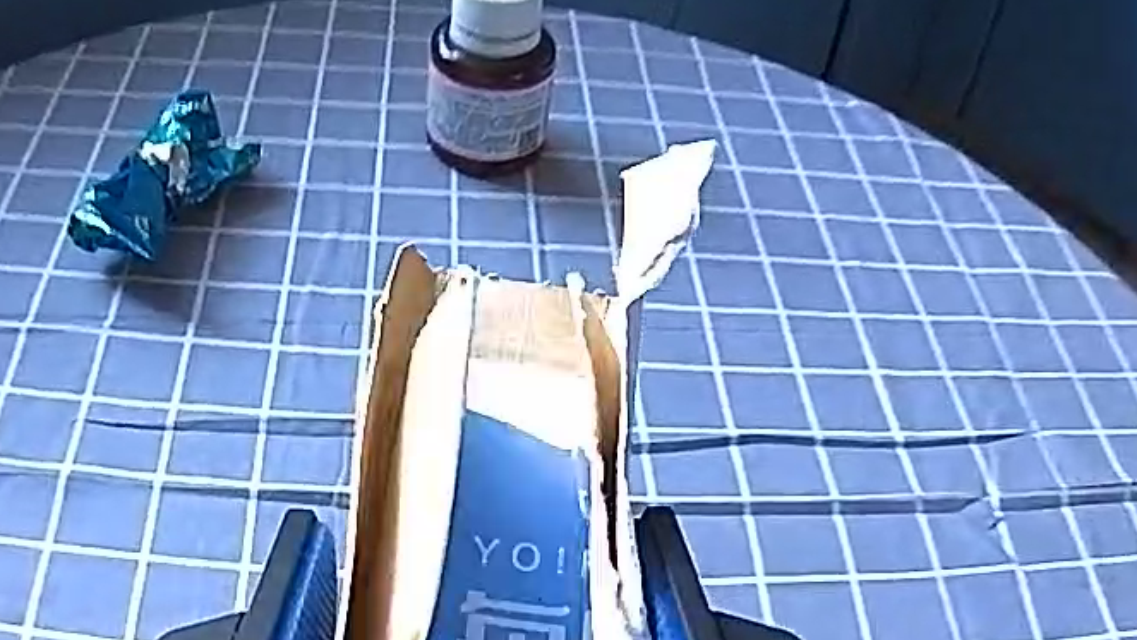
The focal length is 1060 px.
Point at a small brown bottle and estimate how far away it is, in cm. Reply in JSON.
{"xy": [496, 57], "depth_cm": 35.3}
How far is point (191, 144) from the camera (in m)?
0.351
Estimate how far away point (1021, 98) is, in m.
1.403
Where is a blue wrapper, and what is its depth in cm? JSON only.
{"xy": [182, 165], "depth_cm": 33.9}
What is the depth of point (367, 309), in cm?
33.0
